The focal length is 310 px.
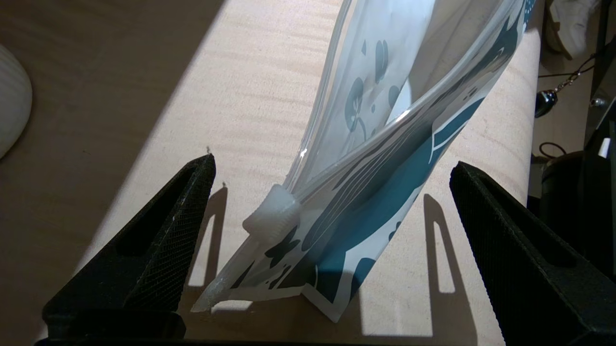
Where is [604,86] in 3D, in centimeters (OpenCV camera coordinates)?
(32.4, -10.0, 33.6)

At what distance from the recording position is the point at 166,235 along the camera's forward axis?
0.079 meters

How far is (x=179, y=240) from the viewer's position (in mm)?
87

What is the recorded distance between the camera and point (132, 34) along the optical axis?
0.185 metres

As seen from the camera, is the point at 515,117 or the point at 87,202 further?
the point at 515,117

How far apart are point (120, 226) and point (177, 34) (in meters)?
0.116

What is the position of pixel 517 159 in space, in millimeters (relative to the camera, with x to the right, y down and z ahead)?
(116, -11, 170)

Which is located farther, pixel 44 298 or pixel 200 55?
pixel 200 55

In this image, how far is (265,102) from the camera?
0.564 ft

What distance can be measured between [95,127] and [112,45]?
0.054 meters

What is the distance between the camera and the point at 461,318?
5.48 inches

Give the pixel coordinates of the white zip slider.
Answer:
(272,216)

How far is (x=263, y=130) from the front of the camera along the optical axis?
0.545ft

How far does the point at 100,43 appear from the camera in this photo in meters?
0.182

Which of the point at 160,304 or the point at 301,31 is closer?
the point at 160,304

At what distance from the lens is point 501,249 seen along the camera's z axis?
8.7 cm

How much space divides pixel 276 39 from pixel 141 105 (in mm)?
86

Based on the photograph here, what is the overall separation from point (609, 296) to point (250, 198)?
0.421ft
